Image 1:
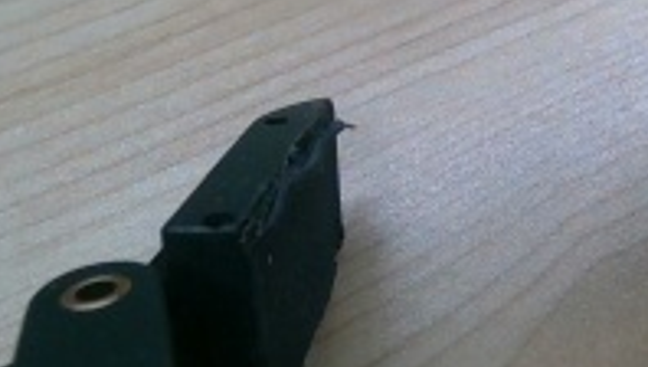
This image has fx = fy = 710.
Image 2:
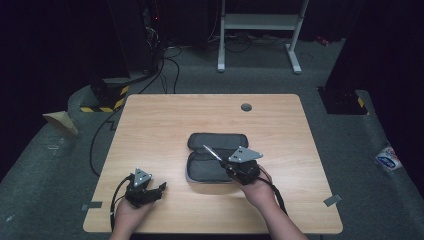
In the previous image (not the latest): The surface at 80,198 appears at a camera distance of 121 mm.
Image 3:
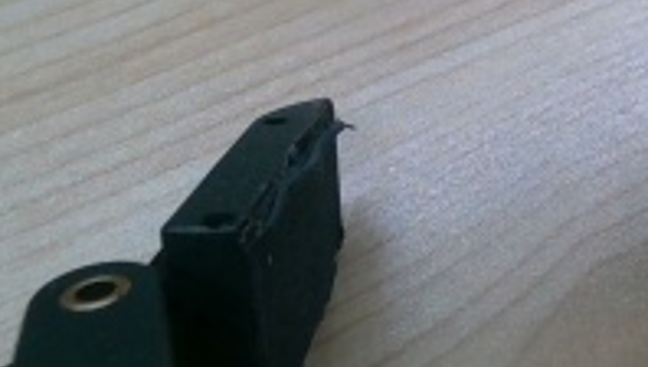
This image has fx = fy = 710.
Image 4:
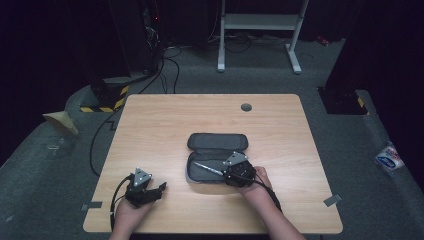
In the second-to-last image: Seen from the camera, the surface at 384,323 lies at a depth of 104 mm.
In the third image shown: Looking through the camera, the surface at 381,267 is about 107 mm away.
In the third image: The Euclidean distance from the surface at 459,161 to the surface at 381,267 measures 21 mm.
